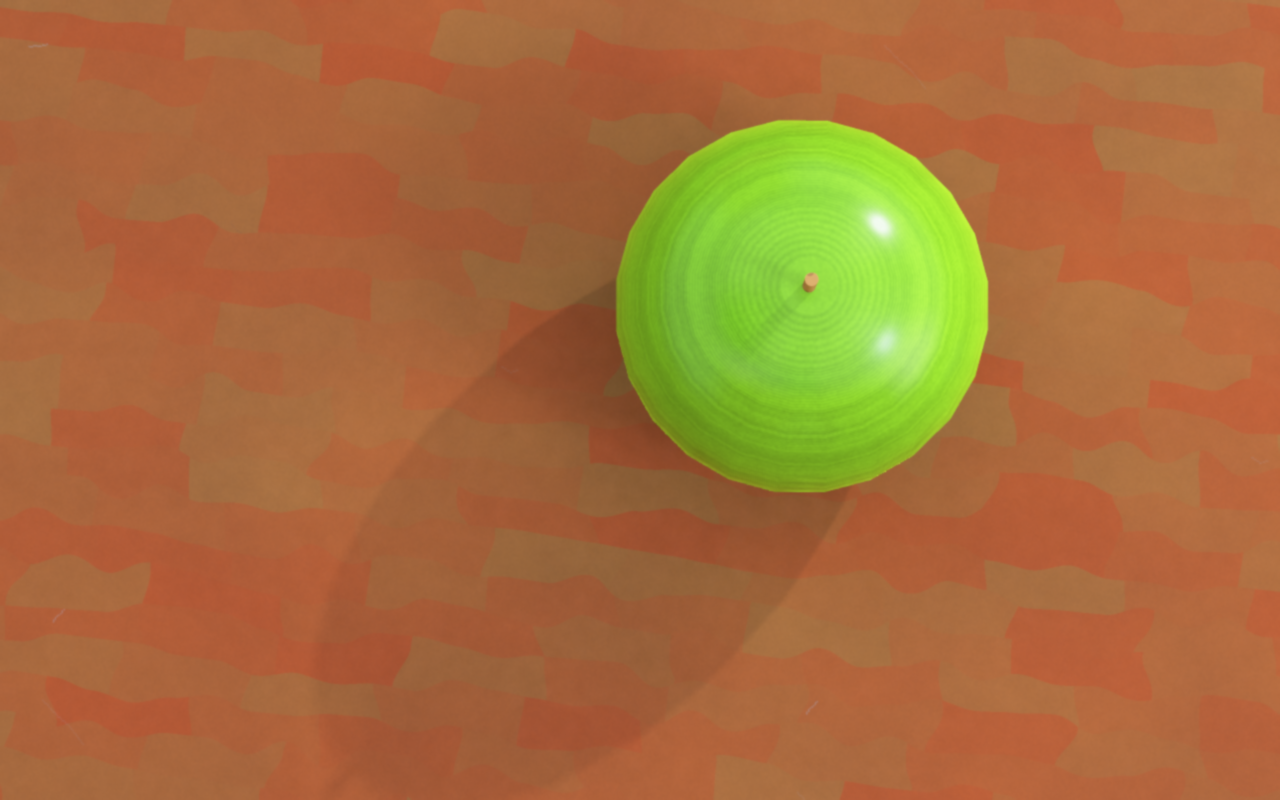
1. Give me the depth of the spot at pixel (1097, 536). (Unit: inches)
27.2 inches
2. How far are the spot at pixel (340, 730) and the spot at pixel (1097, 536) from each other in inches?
6.3 inches
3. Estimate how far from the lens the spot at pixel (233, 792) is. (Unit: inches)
27.0 inches
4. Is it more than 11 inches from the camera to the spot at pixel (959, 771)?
yes
